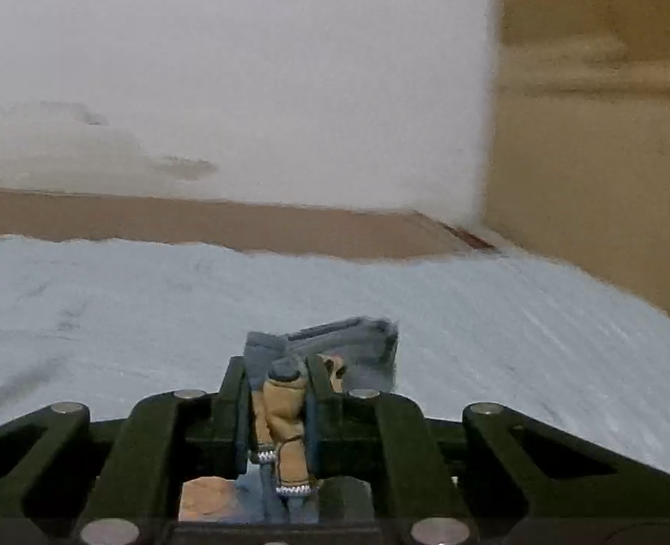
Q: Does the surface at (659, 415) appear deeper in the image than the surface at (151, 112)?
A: no
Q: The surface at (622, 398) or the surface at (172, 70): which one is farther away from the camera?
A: the surface at (172, 70)
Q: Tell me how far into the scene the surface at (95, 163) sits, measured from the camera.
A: around 1427 mm
